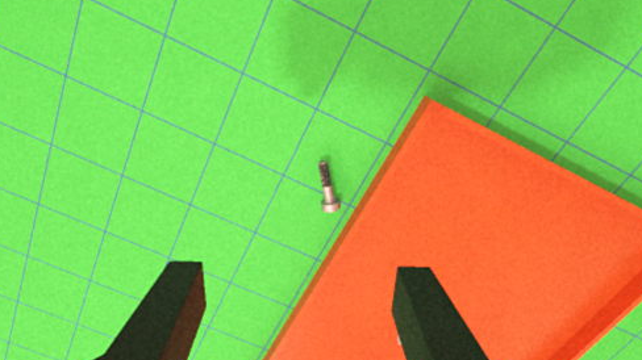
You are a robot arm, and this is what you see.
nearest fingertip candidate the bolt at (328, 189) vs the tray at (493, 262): the bolt
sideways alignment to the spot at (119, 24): left: 94 mm
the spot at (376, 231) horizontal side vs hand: right
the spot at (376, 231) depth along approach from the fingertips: 120 mm
